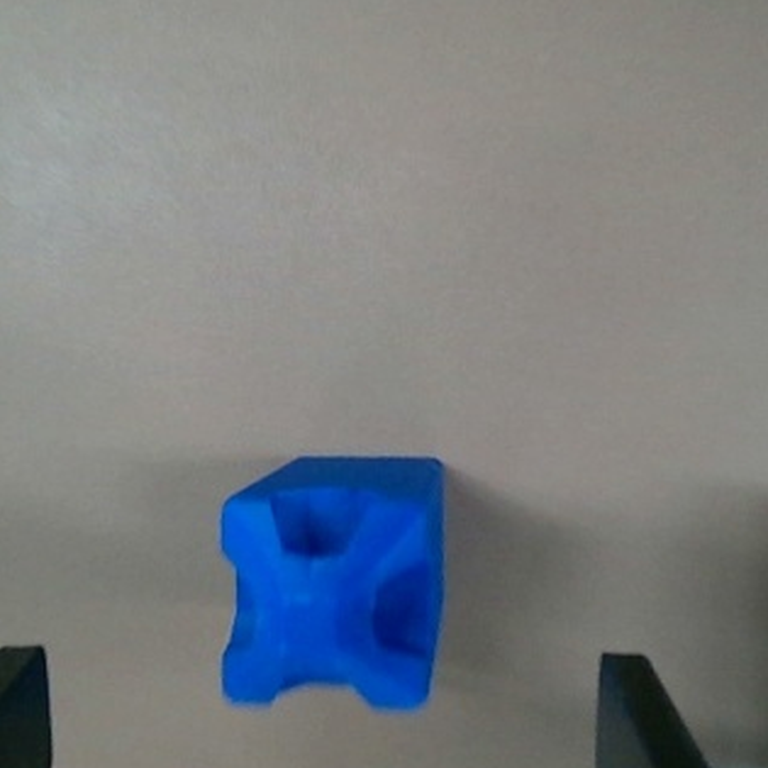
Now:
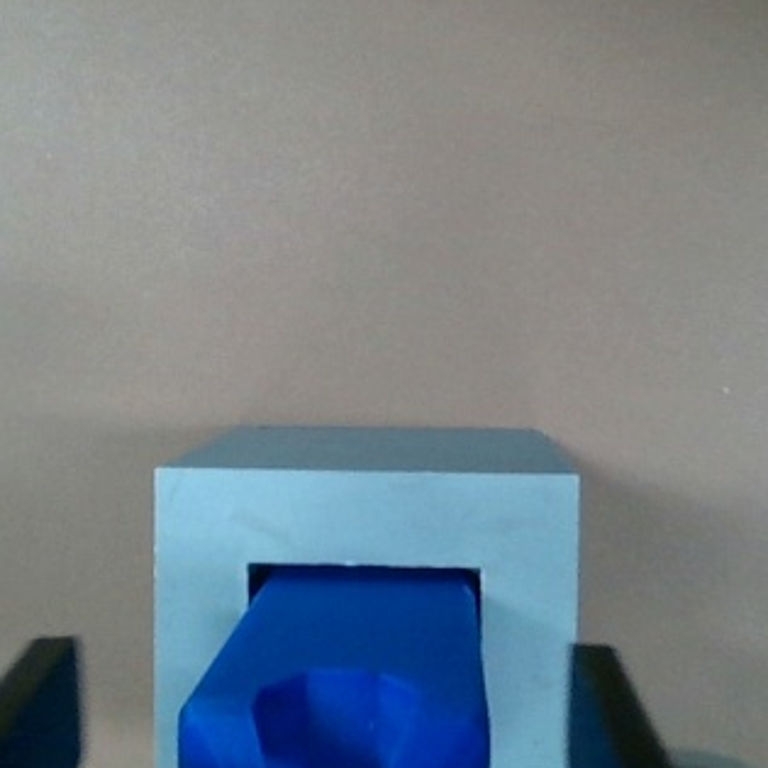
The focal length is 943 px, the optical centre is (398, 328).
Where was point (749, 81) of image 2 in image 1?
out of view
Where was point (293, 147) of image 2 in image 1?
out of view
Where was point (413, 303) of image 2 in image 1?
out of view
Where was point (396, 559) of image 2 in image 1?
out of view
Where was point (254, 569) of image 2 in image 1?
out of view
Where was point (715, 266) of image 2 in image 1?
out of view
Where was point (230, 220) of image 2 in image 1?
out of view
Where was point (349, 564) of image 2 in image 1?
out of view
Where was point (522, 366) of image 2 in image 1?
out of view
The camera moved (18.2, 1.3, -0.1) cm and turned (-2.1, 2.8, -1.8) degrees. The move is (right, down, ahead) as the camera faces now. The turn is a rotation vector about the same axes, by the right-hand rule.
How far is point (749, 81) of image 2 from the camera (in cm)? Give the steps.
Match in image 1: out of view, so can't triangulate
Depth ~ 27.0 cm
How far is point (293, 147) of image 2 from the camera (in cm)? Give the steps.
Match in image 1: out of view, so can't triangulate
Depth ~ 27.4 cm
